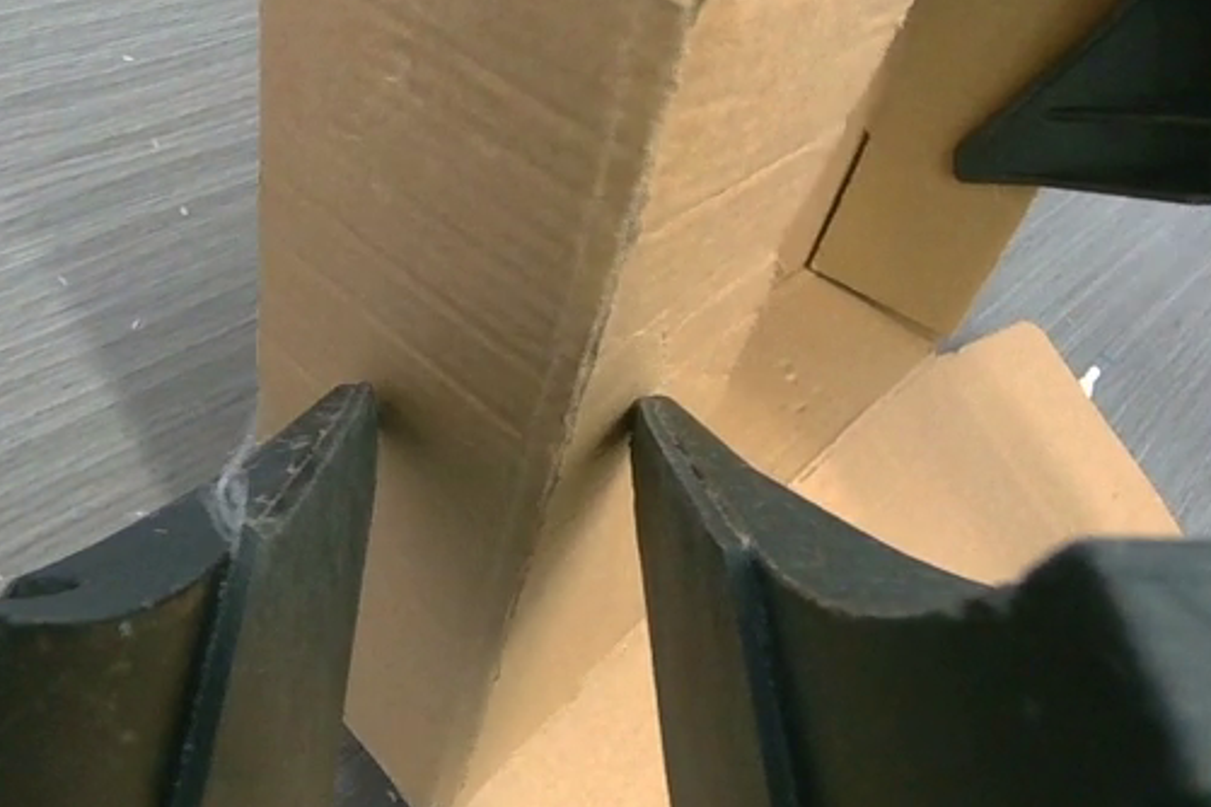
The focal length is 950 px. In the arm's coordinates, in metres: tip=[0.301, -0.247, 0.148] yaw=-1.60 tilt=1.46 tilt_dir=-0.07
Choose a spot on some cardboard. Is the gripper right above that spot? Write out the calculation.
Cardboard: at (634, 49)
Where the gripper would land: (495, 401)
Gap right in the picture ≈ -0.009 m, ignoring height (the point only appears right of the landing spot because of the viewpoint)
Gap up in the picture ≈ 0.008 m
Picture right, in the arm's axes = (cos(yaw), sin(yaw)) = (cos(-1.60), sin(-1.60)) = (-0.029, -1.000)
Picture up, in the arm's axes = (-sin(yaw), cos(yaw)) = (1.000, -0.029)
Move = gap right × picture right + gap up × picture up = -0.009 × (-0.029, -1.000) + 0.008 × (1.000, -0.029) = (0.008, 0.009) m
New position = tip + move = (0.301, -0.247) + (0.008, 0.009) = (0.309, -0.238) m
Distance to move = √(0.008² + 0.009²) = 0.012 m
Lined up (within 0.02 m)? 0.012 < 0.02, so yes
